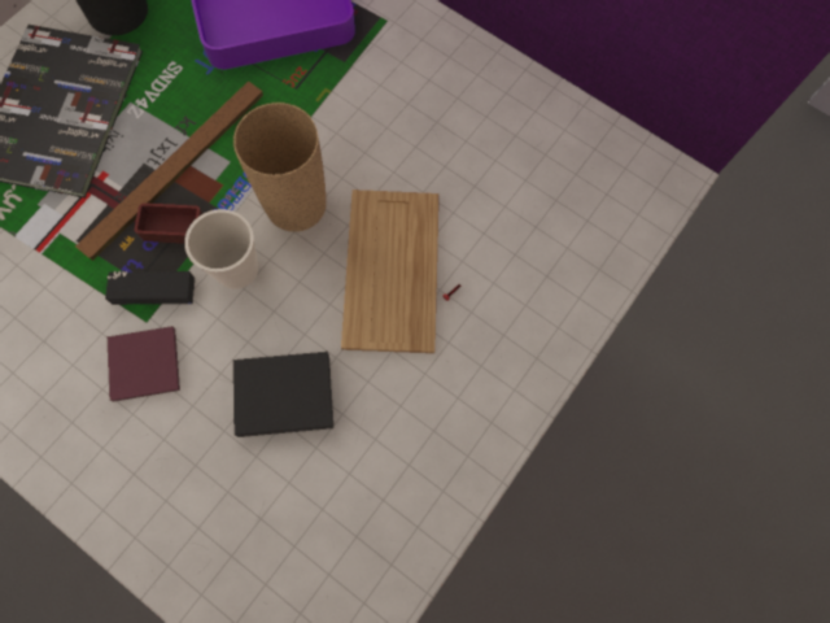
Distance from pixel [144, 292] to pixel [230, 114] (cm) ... 25.7
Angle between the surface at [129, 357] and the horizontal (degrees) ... 0
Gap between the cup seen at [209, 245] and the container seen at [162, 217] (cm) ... 2.8
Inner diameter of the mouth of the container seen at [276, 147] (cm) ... 8.4
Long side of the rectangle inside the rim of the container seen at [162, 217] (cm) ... 6.6
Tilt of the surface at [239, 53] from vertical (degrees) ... 0
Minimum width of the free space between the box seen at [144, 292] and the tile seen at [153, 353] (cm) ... 2.8
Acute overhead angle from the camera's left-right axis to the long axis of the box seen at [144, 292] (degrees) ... 1
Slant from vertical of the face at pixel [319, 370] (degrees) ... 90
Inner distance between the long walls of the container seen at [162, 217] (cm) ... 3.3
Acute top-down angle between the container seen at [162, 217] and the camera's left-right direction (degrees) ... 2
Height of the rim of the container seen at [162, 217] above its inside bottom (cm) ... 2.1
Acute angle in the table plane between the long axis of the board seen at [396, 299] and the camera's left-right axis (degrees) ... 88
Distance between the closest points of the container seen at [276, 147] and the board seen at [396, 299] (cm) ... 3.0
